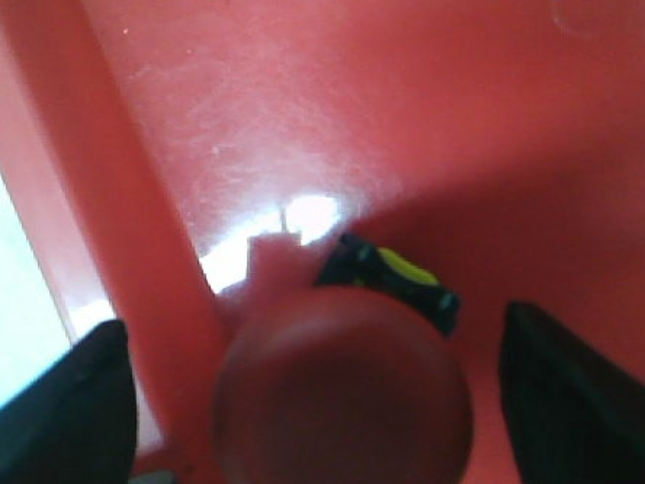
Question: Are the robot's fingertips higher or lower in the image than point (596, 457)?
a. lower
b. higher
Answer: b

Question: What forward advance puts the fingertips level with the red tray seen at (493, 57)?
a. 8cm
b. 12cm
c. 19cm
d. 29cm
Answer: a

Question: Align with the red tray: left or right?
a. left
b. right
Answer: b

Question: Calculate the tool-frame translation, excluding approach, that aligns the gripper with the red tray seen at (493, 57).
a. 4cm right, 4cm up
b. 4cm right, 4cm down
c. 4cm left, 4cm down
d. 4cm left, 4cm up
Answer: a

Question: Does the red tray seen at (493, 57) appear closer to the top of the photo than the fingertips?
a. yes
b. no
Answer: a

